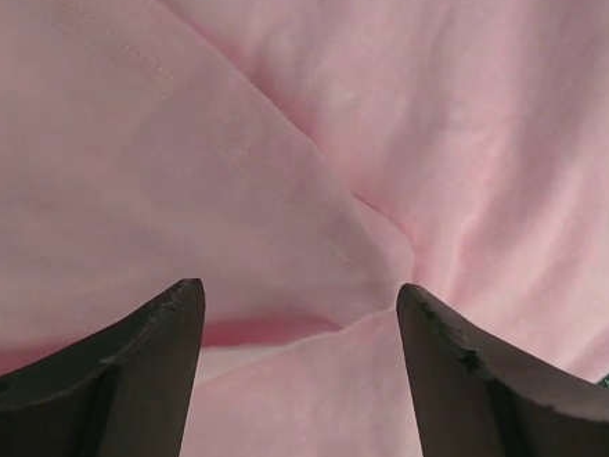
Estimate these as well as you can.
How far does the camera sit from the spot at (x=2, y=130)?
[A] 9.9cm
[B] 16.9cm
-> [B] 16.9cm
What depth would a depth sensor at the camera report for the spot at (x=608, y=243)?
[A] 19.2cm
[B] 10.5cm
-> [A] 19.2cm
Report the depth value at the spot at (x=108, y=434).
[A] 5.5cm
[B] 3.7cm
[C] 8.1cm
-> [C] 8.1cm
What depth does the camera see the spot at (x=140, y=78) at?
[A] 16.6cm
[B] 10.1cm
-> [A] 16.6cm
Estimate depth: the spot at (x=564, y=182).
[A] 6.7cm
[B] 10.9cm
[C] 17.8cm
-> [C] 17.8cm
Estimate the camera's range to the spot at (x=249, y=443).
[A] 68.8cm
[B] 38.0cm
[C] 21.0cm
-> [C] 21.0cm
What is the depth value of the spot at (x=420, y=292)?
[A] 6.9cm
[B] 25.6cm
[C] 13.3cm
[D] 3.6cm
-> [C] 13.3cm
